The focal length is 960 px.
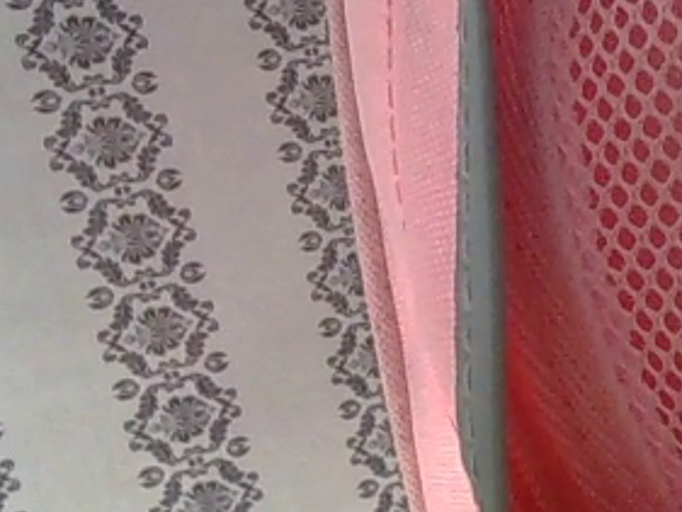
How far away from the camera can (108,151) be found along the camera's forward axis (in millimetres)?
600

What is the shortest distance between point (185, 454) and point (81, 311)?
0.113 metres

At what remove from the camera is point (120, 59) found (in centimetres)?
59.4

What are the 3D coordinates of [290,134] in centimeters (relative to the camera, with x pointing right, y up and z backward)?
(-3.1, 7.9, -62.8)

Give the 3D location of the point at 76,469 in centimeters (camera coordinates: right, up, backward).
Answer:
(-15.8, -13.0, -61.9)

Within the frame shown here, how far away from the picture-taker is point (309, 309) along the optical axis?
0.647 metres

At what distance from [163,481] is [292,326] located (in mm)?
126

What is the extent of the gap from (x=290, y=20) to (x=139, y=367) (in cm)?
23.7

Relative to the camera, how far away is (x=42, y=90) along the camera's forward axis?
585 mm

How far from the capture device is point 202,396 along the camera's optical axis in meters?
0.635

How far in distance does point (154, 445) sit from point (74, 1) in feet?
0.900

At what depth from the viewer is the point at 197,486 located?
64.2 cm

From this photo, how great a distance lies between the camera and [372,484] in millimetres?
677

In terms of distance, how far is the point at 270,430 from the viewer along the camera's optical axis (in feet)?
2.135

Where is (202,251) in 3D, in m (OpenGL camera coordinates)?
(-0.084, 0.003, -0.623)

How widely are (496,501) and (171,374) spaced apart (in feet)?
1.822

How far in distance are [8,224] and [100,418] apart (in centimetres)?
13.0

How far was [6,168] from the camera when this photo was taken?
58.6 cm
